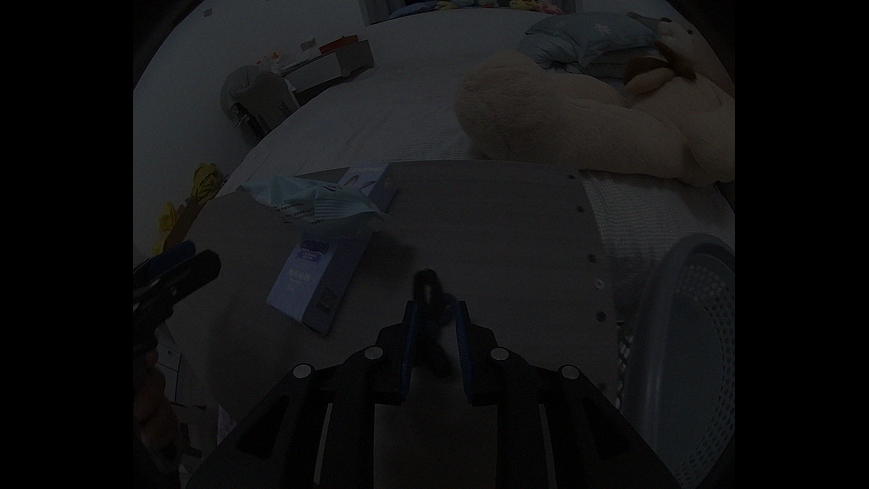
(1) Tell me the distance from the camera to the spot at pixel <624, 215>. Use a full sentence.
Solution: Seen from the camera, the spot at pixel <624, 215> lies at a depth of 28.4 centimeters.
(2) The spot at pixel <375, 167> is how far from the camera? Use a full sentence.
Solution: The camera's distance to the spot at pixel <375, 167> comes out to 19.3 centimeters.
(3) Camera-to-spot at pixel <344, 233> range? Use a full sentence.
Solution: Seen from the camera, the spot at pixel <344, 233> lies at a depth of 13.6 centimeters.
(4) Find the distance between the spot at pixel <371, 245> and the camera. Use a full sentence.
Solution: From the lens, the spot at pixel <371, 245> is about 18.5 centimeters away.
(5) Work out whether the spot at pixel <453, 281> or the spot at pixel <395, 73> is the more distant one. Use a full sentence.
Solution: As for the spot at pixel <453, 281> and the spot at pixel <395, 73>, the farther away is the spot at pixel <395, 73>.
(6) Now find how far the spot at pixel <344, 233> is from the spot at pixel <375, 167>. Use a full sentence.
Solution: Going straight from the spot at pixel <375, 167> to the spot at pixel <344, 233> covers 8.8 centimeters.
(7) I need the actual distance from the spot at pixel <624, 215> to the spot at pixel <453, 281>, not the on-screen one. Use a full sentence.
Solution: The segment joining the spot at pixel <624, 215> and the spot at pixel <453, 281> has a length of 33.7 centimeters.
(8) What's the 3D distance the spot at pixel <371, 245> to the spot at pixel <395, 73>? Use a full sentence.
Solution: The direct distance between the spot at pixel <371, 245> and the spot at pixel <395, 73> works out to 127.8 centimeters.
